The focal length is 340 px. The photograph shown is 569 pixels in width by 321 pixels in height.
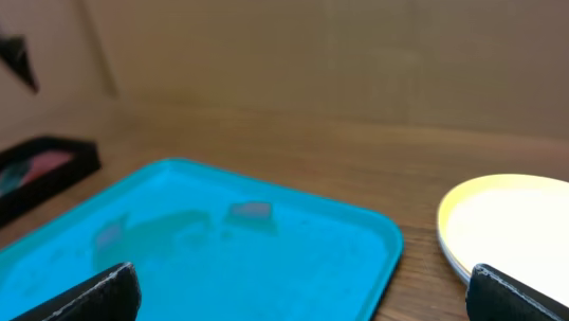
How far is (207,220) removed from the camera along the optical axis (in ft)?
1.418

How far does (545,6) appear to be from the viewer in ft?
1.375

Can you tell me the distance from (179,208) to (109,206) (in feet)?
0.361

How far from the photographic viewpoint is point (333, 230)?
15.11 inches

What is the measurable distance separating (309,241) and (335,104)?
13.63 inches

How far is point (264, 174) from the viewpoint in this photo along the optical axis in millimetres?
516

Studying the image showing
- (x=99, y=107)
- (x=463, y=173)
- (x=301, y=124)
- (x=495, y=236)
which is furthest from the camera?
(x=99, y=107)

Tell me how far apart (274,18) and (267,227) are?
1.346 ft

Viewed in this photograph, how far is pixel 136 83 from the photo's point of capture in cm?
94.1

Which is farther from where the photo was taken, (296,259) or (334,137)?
(334,137)

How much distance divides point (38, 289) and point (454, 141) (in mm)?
565

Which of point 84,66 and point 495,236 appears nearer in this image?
point 495,236

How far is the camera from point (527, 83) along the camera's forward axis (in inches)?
18.47

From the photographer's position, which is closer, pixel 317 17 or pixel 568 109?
pixel 568 109

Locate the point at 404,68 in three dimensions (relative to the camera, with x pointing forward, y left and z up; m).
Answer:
(0.552, -0.198, 0.151)

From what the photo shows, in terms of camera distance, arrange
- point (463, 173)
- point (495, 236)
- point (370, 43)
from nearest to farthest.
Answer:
point (495, 236)
point (463, 173)
point (370, 43)

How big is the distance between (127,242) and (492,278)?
16.56 inches

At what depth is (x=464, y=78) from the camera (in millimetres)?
511

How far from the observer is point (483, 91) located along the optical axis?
1.655ft

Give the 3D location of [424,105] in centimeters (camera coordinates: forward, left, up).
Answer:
(56.3, -23.6, 9.2)

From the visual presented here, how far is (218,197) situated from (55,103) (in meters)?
0.733

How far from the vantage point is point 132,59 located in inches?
35.61

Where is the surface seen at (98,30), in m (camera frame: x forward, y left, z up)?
(0.921, 0.489, 0.344)
